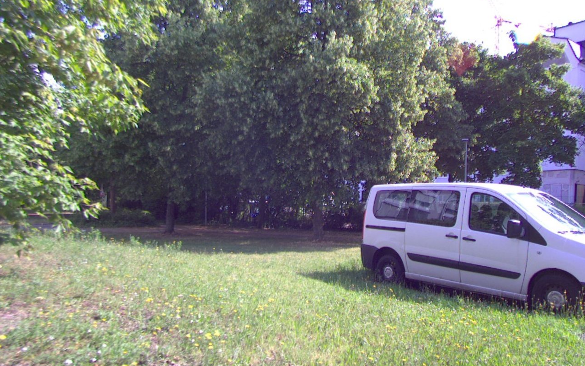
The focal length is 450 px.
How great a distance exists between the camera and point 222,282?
6.35 meters

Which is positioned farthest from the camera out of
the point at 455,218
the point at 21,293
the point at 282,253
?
the point at 282,253

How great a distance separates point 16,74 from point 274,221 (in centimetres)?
2548

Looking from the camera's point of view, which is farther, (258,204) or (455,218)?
(258,204)

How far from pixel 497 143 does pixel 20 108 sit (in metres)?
25.7

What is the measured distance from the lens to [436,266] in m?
7.27

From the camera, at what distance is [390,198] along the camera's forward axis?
30.4 feet

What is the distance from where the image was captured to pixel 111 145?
19307 mm

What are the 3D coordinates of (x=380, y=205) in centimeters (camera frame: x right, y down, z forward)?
(165, 40, 840)

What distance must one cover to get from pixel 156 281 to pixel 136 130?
1672cm

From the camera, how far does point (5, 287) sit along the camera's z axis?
14.2 feet

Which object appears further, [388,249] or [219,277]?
[388,249]

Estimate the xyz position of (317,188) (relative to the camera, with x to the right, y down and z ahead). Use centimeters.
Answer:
(89, 21, 1596)

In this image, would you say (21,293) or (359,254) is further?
(359,254)

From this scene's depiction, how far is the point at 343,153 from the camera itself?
15302 millimetres

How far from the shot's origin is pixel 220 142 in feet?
59.4

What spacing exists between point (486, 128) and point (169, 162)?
15451 millimetres

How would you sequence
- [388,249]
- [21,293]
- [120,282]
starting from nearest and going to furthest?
[21,293], [120,282], [388,249]

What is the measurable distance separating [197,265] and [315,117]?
760 centimetres

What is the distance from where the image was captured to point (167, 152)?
59.1ft

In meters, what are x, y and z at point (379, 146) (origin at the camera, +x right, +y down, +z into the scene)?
(3.35, -1.36, 17.55)

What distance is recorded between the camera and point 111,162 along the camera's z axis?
1938 centimetres

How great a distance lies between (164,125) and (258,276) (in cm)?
1260
